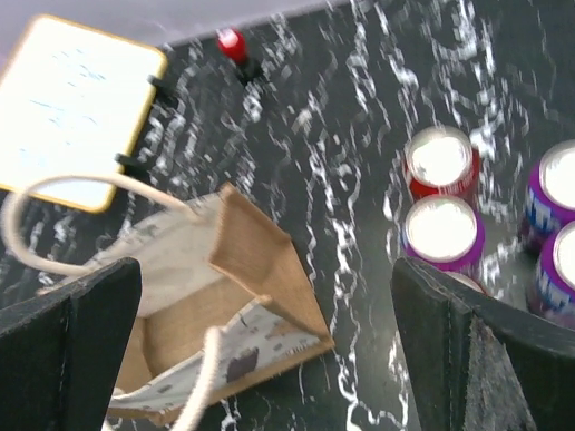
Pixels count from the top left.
For this image, determine the depth of the surface at (234, 8). Write numbers in words.
seventy-two centimetres
How far is the surface at (211, 229) from me, looking through this camera? Write numbers in words.
forty-three centimetres
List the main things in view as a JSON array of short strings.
["brown and cream bag", "round red and purple items with white tops", "white board with yellow edge", "small red-topped object", "dark cloth with white floral pattern", "black gripper fingers"]
Tell me the distance from the viewpoint to the canvas bag near (201, 312). Write numbers in words.
fifty-two centimetres
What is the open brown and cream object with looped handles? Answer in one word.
Bag
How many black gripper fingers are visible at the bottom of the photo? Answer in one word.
Two
